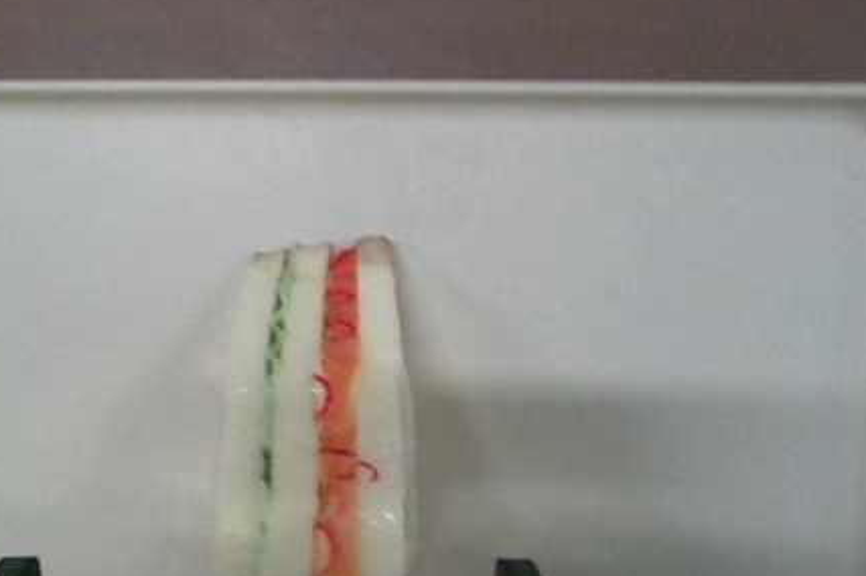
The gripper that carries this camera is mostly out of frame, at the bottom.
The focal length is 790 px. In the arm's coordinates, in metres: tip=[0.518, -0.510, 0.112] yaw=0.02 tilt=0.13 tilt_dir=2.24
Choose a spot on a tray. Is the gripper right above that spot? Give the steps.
Tray: at (656, 311)
Going straight down, the gripper lands at: (287, 542)
Error right in the picture: about 0.110 m
Error up in the picture: about 0.048 m
Picture right, in the arm's axes = (cos(yaw), sin(yaw)) = (cos(0.02), sin(0.02)) = (1.000, 0.020)
Picture up, in the arm's axes = (-sin(yaw), cos(yaw)) = (-0.020, 1.000)
Move = error right * picture right + error up * picture up = 0.110 * (1.000, 0.020) + 0.048 * (-0.020, 1.000) = (0.109, 0.050) m
New position = tip + move = (0.518, -0.510) + (0.109, 0.050) = (0.627, -0.460) m
Length of the move = sqrt(0.109^2 + 0.050^2) = 0.120 m
Lined up (within 0.02 m)? 0.120 >= 0.02, so no
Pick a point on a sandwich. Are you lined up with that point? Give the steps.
Sandwich: at (313, 475)
Going straight down, the gripper lands at: (287, 542)
Error right in the picture: about 0.005 m
Error up in the picture: about 0.014 m
Picture right, in the arm's axes = (cos(yaw), sin(yaw)) = (cos(0.02), sin(0.02)) = (1.000, 0.020)
Picture up, in the arm's axes = (-sin(yaw), cos(yaw)) = (-0.020, 1.000)
Move = error right * picture right + error up * picture up = 0.005 * (1.000, 0.020) + 0.014 * (-0.020, 1.000) = (0.005, 0.014) m
New position = tip + move = (0.518, -0.510) + (0.005, 0.014) = (0.523, -0.496) m
Length of the move = sqrt(0.005^2 + 0.014^2) = 0.015 m
Lined up (within 0.02 m)? 0.015 < 0.02, so yes
